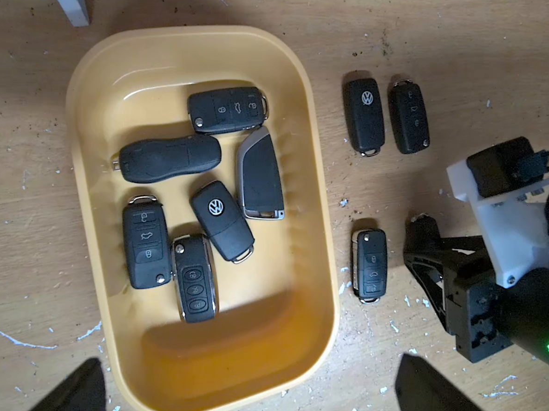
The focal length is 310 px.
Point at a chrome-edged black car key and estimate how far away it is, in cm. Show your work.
Pixel: (197, 295)
Edge pixels: (177, 280), (213, 276)
Size in pixels = √((213 − 177)² + (280 − 276)²) = 36 px
True size ≈ 3.0 cm
Distance from the camera = focal length × true size ÷ size in pixels = 310 × 3.0 ÷ 36 = 25.8 cm
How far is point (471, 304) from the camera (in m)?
0.228
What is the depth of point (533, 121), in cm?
37.9
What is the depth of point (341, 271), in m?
0.316
